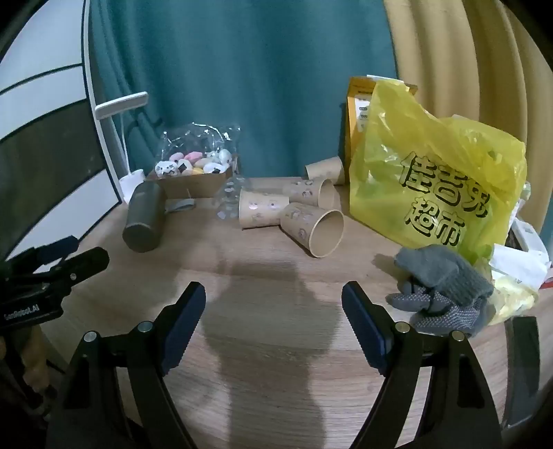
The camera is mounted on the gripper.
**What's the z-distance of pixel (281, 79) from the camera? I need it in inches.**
16.2 inches

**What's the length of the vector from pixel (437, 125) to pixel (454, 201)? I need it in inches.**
4.4 inches

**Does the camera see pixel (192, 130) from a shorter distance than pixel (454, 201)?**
No

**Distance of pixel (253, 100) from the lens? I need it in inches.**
18.5 inches

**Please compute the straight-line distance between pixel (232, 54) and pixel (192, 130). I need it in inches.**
8.8 inches

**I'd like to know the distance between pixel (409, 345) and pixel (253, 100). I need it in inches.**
21.9 inches

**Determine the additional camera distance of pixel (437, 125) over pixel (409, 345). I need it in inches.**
5.1 inches

